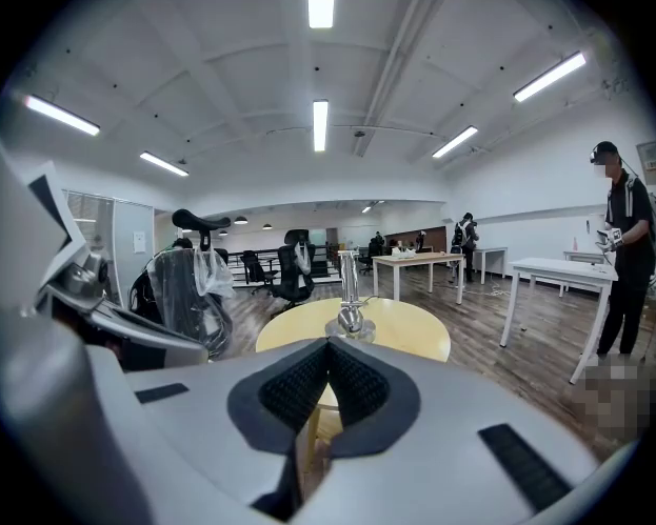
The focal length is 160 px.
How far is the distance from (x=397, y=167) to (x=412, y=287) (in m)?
3.367

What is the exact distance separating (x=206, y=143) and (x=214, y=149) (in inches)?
14.36

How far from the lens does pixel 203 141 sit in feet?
8.729

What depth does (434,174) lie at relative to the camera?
3927 mm

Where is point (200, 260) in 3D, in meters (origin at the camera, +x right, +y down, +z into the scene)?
(-0.700, -0.009, 0.733)

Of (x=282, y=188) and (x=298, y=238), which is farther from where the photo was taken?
(x=282, y=188)

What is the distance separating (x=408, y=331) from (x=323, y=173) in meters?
4.333

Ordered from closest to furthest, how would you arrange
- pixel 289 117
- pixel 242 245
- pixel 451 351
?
1. pixel 451 351
2. pixel 289 117
3. pixel 242 245

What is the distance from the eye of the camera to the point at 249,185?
12.412ft

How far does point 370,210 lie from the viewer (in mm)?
5465

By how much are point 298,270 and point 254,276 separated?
216.8 cm

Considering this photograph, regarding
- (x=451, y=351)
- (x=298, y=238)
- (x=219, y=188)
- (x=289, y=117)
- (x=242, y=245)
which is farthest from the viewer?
(x=242, y=245)

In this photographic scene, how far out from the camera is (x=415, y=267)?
5.127 m

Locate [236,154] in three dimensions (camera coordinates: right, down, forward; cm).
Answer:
(-256.6, -303.5, 354.0)

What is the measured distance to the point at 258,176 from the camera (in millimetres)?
3759

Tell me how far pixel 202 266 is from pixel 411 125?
4285 millimetres

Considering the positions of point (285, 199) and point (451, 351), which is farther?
point (285, 199)

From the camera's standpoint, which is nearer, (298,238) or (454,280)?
(298,238)

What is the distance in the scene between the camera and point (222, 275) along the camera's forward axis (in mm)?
838

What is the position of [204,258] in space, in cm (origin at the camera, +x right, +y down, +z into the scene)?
(-69.3, -2.2, 76.0)

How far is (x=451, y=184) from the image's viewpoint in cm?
372.5

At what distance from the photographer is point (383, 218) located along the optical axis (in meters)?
5.491

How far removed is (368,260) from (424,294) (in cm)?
262.3
